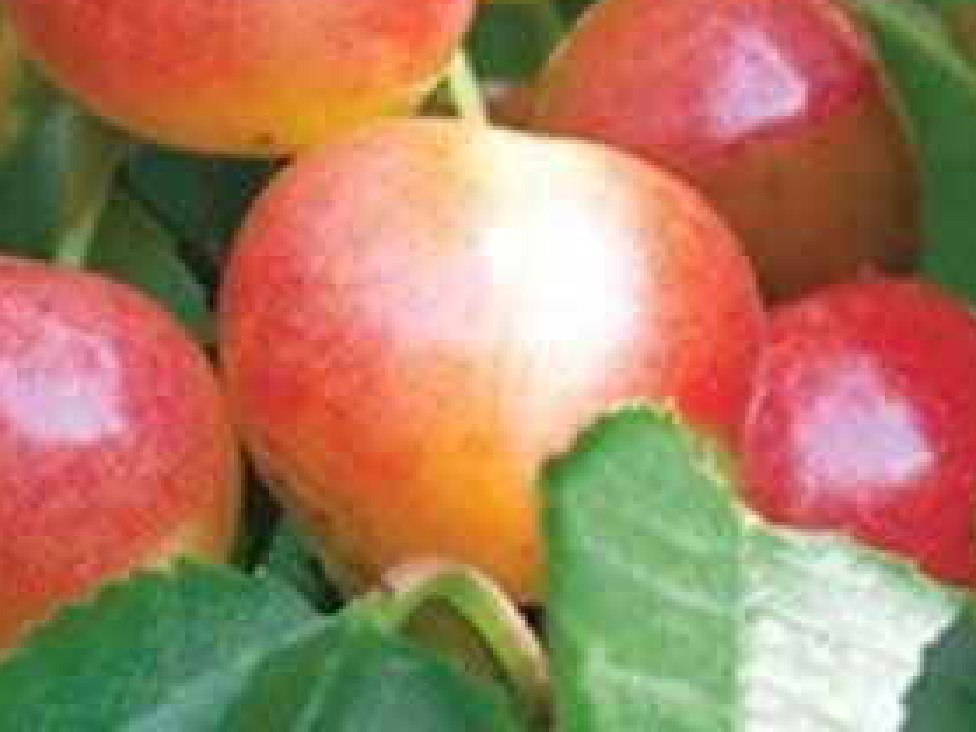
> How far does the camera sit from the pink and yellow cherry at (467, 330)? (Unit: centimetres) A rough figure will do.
The pink and yellow cherry at (467, 330) sits about 38 cm away.
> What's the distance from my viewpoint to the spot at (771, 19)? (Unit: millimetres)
It's 421 mm away.
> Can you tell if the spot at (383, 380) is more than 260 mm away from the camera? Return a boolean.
true
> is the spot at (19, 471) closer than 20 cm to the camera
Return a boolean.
false
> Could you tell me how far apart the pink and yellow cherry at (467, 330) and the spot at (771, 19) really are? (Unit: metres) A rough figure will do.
Approximately 0.04 m.
